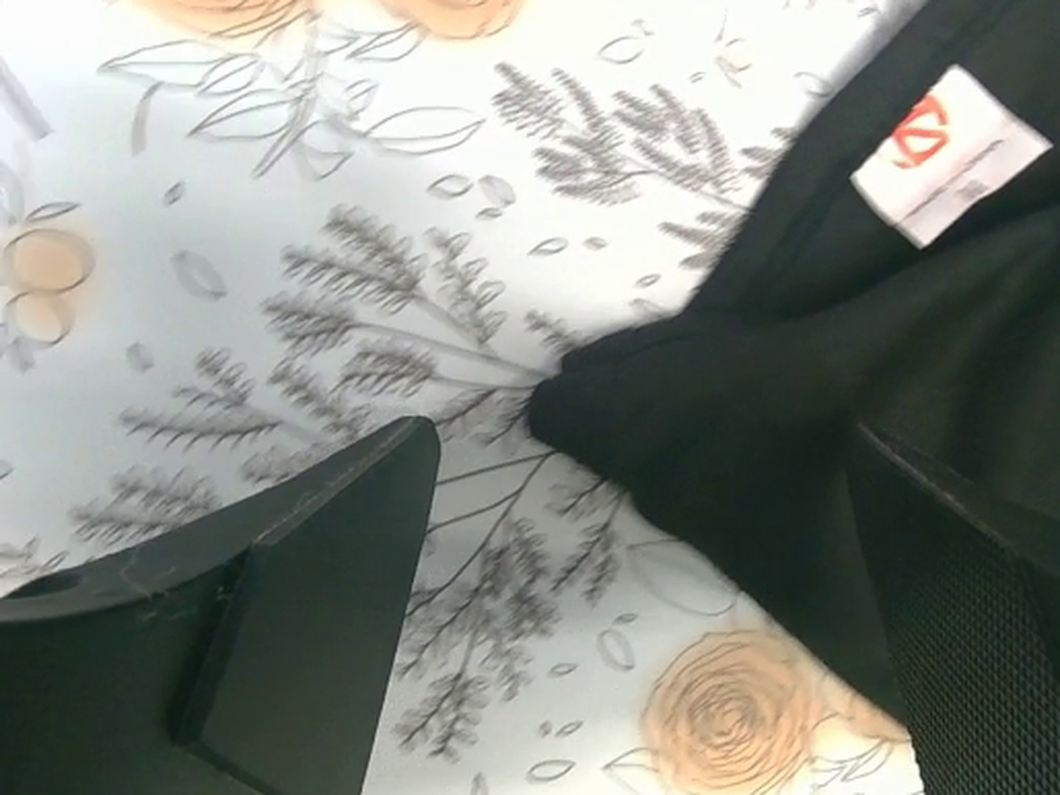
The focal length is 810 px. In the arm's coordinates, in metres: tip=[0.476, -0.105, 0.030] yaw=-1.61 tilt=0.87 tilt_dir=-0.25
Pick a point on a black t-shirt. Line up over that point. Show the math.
Black t-shirt: at (700, 439)
Spot straight below the gripper: (624, 434)
Gap right in the image ≈ 0.015 m
Gap up in the image ≈ -0.001 m
Image right, in the arm's axes = (cos(yaw), sin(yaw)) = (cos(-1.61), sin(-1.61)) = (-0.039, -0.999)
Image up, in the arm's axes = (-sin(yaw), cos(yaw)) = (0.999, -0.039)
Move = gap right · image right + gap up · image up = 0.015 · (-0.039, -0.999) + (-0.001) · (0.999, -0.039) = (-0.002, -0.015) m
Target = tip + move = (0.476, -0.105) + (-0.002, -0.015) = (0.474, -0.120) m
Length of the move = √((-0.002)² + (-0.015)²) = 0.015 m
Lined up before the move (within 0.02 m)? 0.015 < 0.02, so yes
